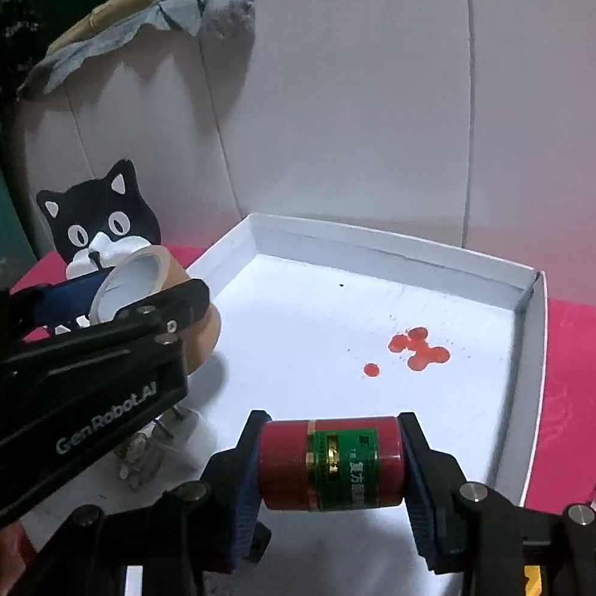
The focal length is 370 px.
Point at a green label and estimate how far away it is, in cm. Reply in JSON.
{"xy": [344, 473], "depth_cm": 9.3}
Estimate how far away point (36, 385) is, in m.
0.07
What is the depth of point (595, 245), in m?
0.22
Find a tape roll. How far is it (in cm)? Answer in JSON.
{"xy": [119, 290], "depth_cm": 16.3}
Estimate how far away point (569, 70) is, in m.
0.15
